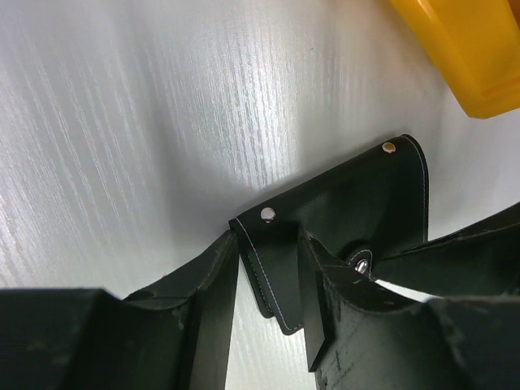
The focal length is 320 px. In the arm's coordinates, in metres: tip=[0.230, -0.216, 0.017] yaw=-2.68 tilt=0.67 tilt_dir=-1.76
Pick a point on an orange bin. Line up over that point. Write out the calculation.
Orange bin: pixel (470, 36)
Where the gripper would land: (266, 236)
Error right in the picture ≈ 0.073 m
Error up in the picture ≈ 0.083 m
Picture right, in the arm's axes = (cos(yaw), sin(yaw)) = (cos(-2.68), sin(-2.68)) = (-0.895, -0.445)
Picture up, in the arm's axes = (-sin(yaw), cos(yaw)) = (0.445, -0.895)
Move = error right · picture right + error up · picture up = 0.073 · (-0.895, -0.445) + 0.083 · (0.445, -0.895) = (-0.028, -0.107) m
New position = tip + move = (0.230, -0.216) + (-0.028, -0.107) = (0.202, -0.323) m
Length of the move = √((-0.028)² + (-0.107)²) = 0.111 m
Lined up to begin with (within 0.02 m)? 0.111 ≥ 0.02, so no
